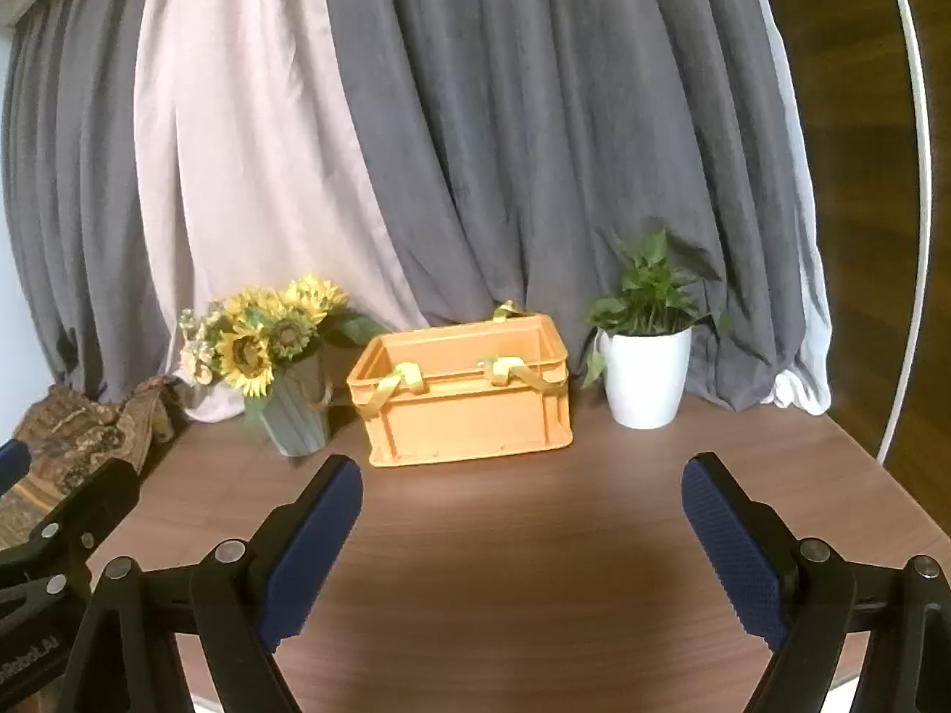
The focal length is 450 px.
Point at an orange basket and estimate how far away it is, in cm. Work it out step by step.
Position in the image: (463, 390)
Endpoints: (356, 406), (567, 378)
Apparent size = sqrt((567 - 356)^2 + (406 - 378)^2) = 213 px
Real size: about 27.6 cm
Depth = focal length * real size / apparent size = 450 * 27.6 / 213 = 58.3 cm
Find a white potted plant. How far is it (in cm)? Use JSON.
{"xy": [641, 348], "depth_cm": 57.2}
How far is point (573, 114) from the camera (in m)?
0.658
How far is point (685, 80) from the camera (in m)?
0.540
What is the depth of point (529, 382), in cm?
55.2
